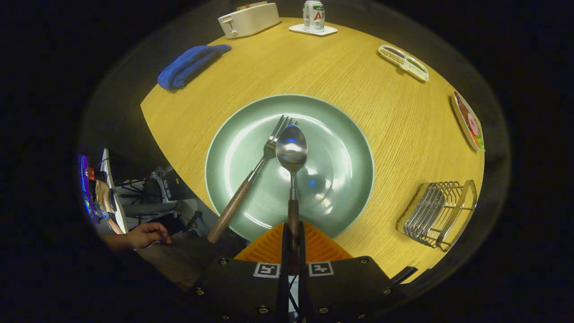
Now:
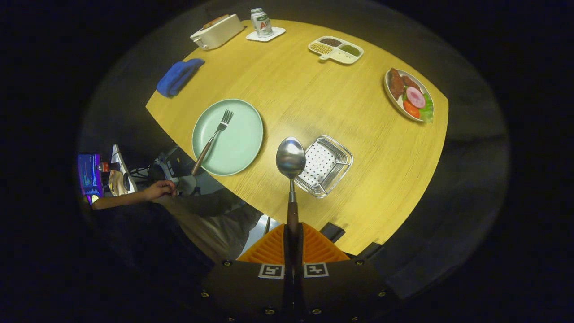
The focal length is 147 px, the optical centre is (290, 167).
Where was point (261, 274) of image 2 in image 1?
on the gripper
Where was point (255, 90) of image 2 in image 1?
[331, 88]
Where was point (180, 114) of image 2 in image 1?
[185, 115]
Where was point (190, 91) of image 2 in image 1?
[205, 81]
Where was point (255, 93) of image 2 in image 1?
[332, 93]
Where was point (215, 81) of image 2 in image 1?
[251, 68]
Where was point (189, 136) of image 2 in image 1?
[197, 155]
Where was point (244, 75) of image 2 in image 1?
[304, 65]
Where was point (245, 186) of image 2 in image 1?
hidden
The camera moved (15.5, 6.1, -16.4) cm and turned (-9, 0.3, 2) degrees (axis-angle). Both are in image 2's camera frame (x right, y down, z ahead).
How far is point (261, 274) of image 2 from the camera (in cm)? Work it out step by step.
Match in image 1: it moves with the camera, so can't triangulate
Depth by eye ≈ 5.9 cm
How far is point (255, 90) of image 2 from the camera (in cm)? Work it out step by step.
Match in image 1: (331, 88)
Lens distortion: too large to triangulate
Depth by eye ≈ 33.9 cm
